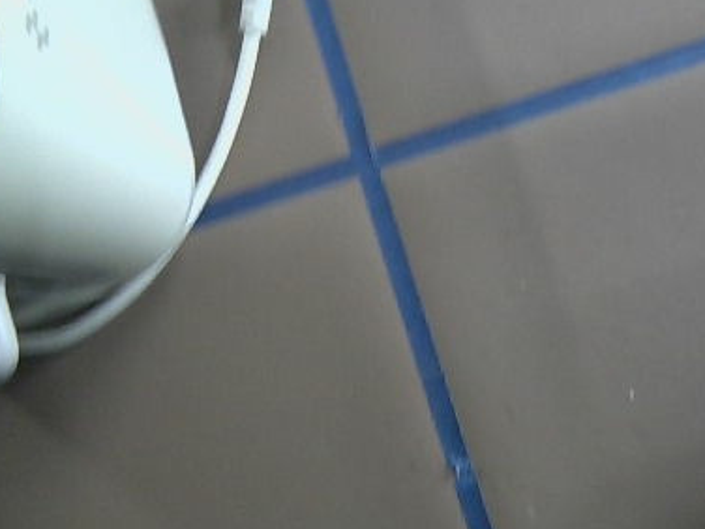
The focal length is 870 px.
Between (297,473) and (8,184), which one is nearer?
(8,184)

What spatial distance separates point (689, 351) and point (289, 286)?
0.169m

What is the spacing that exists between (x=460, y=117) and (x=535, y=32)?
0.047m

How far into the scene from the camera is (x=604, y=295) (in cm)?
35.5

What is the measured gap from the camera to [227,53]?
38.4 centimetres

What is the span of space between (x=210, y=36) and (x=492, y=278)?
158mm

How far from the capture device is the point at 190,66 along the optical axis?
1.264 feet

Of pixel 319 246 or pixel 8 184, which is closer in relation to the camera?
pixel 8 184

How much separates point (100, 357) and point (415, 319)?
0.136 m

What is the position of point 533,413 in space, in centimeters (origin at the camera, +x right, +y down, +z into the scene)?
(7.5, 6.2, 35.5)

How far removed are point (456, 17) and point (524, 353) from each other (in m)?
0.145

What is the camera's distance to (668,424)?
0.347m

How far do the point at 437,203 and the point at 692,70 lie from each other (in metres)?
0.120

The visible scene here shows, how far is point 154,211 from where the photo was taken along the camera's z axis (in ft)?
1.059

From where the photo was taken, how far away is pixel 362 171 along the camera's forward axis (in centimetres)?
37.4

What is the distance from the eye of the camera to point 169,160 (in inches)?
13.06

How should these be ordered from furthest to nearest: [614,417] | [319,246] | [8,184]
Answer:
1. [319,246]
2. [614,417]
3. [8,184]

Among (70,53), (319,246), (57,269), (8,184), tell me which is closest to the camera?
(8,184)

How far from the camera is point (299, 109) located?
379 millimetres

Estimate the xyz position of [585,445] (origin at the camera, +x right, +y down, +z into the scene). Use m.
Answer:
(0.096, 0.075, 0.351)

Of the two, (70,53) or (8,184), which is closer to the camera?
(8,184)

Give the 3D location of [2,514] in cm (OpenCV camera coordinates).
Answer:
(-14.9, 10.7, 38.1)

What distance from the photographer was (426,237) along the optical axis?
368mm
